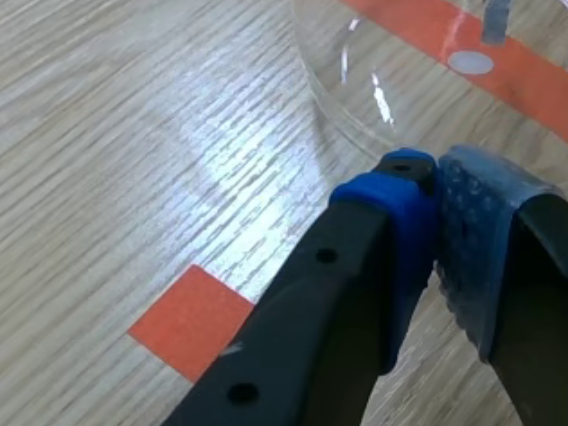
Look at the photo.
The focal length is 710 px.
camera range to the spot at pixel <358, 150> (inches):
6.7
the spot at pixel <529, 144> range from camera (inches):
6.5
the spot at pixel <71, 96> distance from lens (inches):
7.3
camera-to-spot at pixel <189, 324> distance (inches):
6.0
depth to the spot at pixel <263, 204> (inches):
6.5
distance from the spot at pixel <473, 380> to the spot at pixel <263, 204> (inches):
2.4
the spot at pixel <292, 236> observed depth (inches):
6.3
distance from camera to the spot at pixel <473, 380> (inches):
5.5
